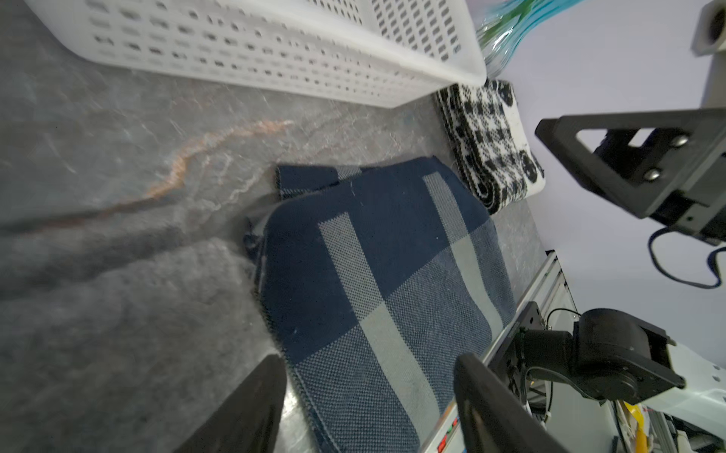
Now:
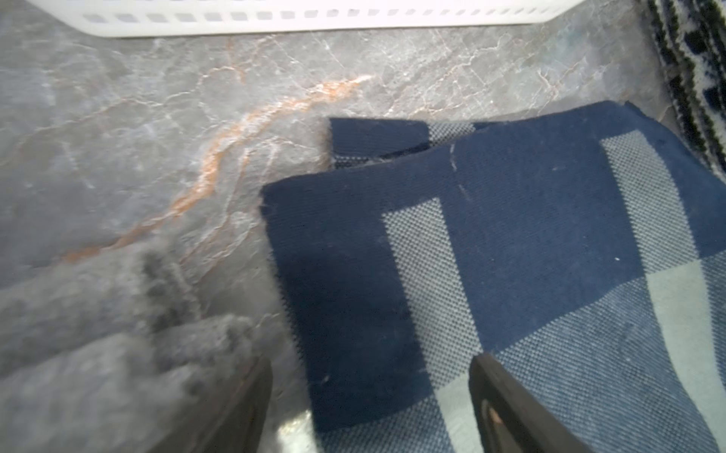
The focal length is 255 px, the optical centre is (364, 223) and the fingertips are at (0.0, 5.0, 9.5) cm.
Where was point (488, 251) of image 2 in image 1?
[377, 239]
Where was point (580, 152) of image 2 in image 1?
[414, 184]
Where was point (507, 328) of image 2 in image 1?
[392, 281]
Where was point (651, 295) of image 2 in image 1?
[453, 255]
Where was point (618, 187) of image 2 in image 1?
[432, 201]
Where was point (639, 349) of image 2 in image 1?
[452, 283]
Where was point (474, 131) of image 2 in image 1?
[361, 173]
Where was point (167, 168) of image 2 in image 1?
[143, 164]
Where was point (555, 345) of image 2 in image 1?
[415, 287]
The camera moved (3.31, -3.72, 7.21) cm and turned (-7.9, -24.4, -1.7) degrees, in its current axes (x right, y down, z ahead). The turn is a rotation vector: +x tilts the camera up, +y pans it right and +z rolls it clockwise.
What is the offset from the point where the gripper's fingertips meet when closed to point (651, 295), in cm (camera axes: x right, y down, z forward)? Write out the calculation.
In image 1: (453, 255)
Lens distortion: small
With the camera's turn undone = (453, 255) rotated by (7.9, 24.4, 1.7) degrees = (604, 229)
Disparity in y = 229 − 295 = -66 px
Pixels from centre = 229 − 223 = 6 px
Depth = (focal length × move down − pixels from centre × move ahead) / disparity = (255 × (-3.72) − 6 × 7.21) / (-66) = (-948.6 − 43.26) / (-66) = -991.86 / (-66) = 15.0 cm
Right of the camera ≈ 17.0 cm
Down from the camera ≈ 4.0 cm
From the fingertips = (right, down, depth) − fingertips = (17.0, 4.0, 15.0) − (0.0, 5.0, 9.5) = (17.0, -1.0, 5.5) cm
Between the fingers? no
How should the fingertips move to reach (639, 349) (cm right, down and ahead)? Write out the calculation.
In image 1: (452, 283)
Lens distortion: small
With the camera's turn undone = (452, 283) rotated by (7.9, 24.4, 1.7) degrees = (598, 263)
Disparity in y = 263 − 349 = -86 px
Pixels from centre = 263 − 223 = 40 px
Depth = (focal length × move down − pixels from centre × move ahead) / disparity = (255 × (-3.72) − 40 × 7.21) / (-86) = (-948.6 − 288.4) / (-86) = -1237 / (-86) = 14.4 cm
Right of the camera ≈ 15.6 cm
Down from the camera ≈ 6.8 cm
From the fingertips = (right, down, depth) − fingertips = (15.6, 6.8, 14.4) − (0.0, 5.0, 9.5) = (15.6, 1.8, 4.9) cm
Between the fingers? no
